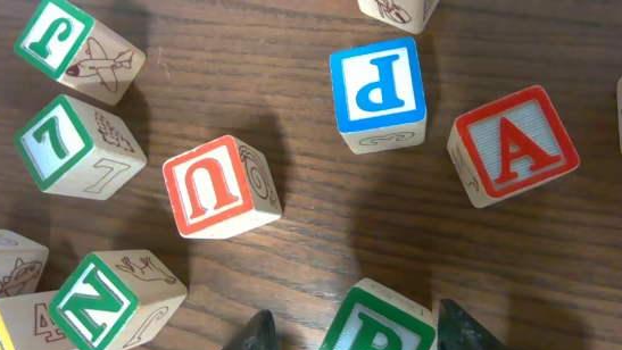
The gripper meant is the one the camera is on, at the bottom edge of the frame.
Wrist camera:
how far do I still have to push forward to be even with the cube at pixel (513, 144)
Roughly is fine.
4cm.
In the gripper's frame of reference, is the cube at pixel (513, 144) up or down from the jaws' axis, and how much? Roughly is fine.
Up: 4cm.
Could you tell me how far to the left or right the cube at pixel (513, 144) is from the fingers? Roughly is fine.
Right: 5cm.
